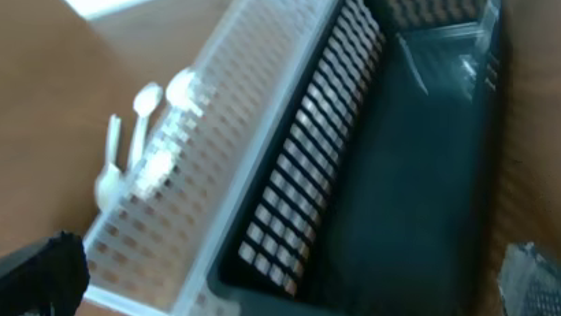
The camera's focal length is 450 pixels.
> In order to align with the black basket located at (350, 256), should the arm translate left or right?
right
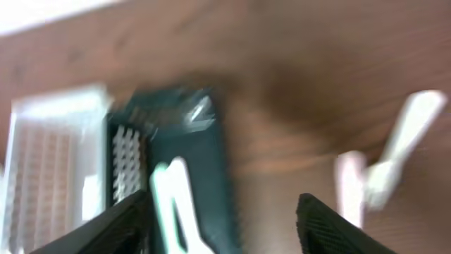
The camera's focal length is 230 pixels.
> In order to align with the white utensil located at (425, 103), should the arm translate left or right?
right
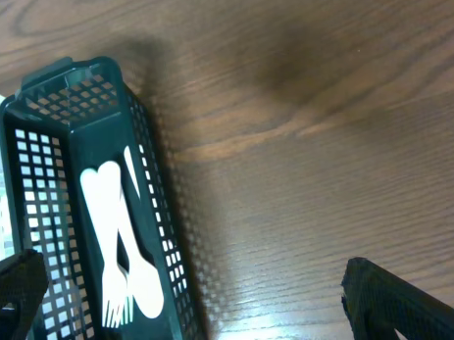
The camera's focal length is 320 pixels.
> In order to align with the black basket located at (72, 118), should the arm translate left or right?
left
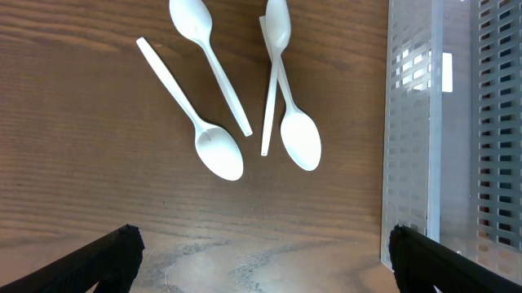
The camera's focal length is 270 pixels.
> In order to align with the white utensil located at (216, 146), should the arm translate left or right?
left
